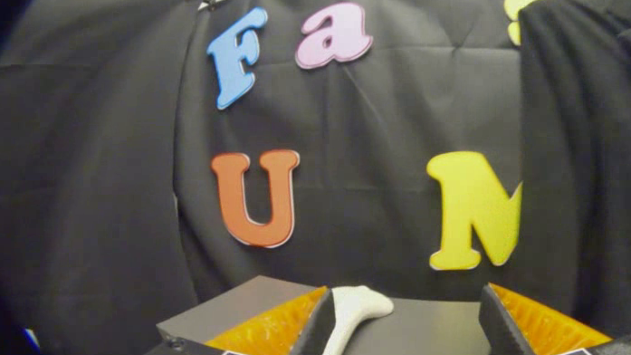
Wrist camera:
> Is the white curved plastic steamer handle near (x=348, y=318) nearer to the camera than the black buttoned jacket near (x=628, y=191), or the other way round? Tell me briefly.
the black buttoned jacket
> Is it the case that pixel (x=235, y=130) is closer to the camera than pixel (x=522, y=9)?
No.
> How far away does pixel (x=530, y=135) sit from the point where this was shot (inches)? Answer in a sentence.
The depth is 7.9 inches.
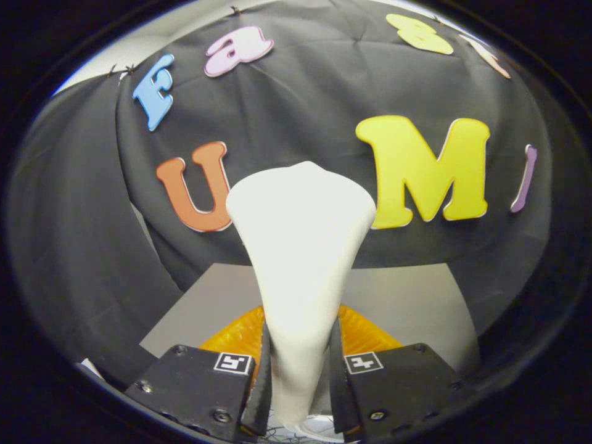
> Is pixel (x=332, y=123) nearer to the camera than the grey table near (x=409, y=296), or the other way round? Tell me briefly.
the grey table near (x=409, y=296)
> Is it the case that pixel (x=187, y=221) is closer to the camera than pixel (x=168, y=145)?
No.
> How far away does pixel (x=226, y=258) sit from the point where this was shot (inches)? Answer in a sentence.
The depth is 24.3 inches.
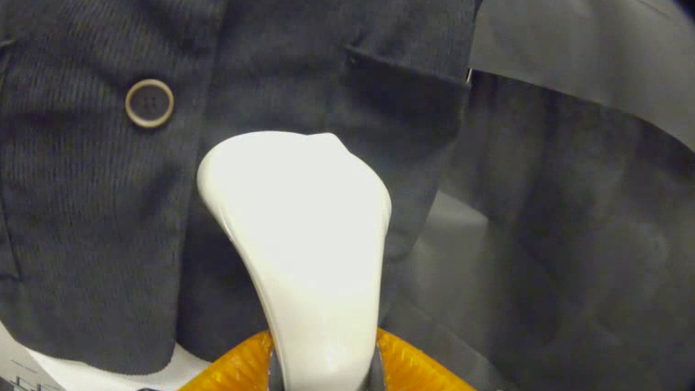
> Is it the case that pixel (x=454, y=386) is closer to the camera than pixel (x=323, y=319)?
Yes.
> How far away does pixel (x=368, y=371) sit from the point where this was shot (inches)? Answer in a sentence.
The depth is 3.8 inches.
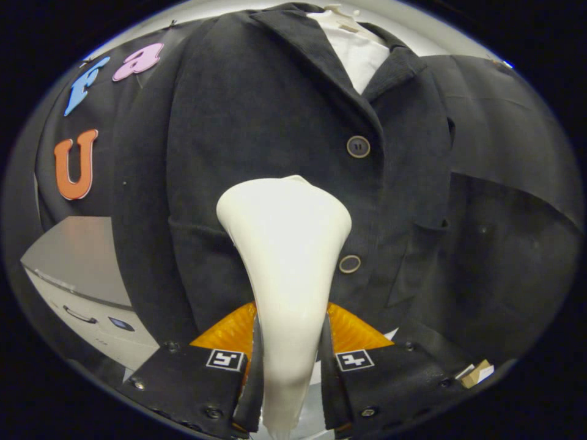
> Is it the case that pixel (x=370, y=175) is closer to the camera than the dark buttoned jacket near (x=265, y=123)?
No.
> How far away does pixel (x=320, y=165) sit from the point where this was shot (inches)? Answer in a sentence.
The depth is 6.2 inches.
